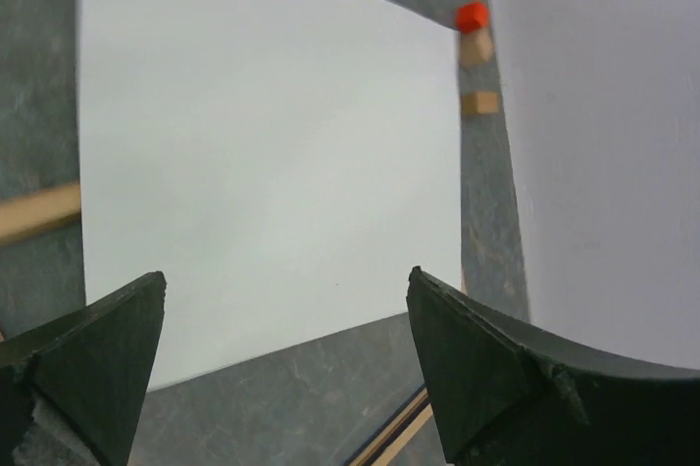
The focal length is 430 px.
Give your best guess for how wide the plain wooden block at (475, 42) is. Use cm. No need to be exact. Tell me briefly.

Roughly 4 centimeters.

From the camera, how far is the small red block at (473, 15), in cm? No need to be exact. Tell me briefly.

49 centimeters or so.

